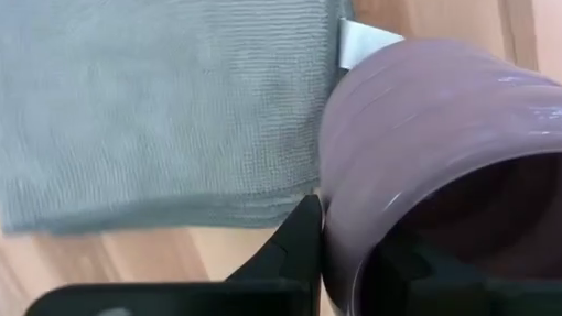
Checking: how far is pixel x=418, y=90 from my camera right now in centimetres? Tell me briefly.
I'd say 9.3 cm.
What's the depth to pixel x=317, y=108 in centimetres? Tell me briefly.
Roughly 15.9 cm from the viewpoint.
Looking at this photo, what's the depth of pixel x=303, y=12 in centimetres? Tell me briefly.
Maybe 14.2 cm.
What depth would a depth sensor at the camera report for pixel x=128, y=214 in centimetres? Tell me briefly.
Looks like 16.7 cm.
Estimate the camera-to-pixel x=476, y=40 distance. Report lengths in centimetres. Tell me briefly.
Close to 16.7 cm.
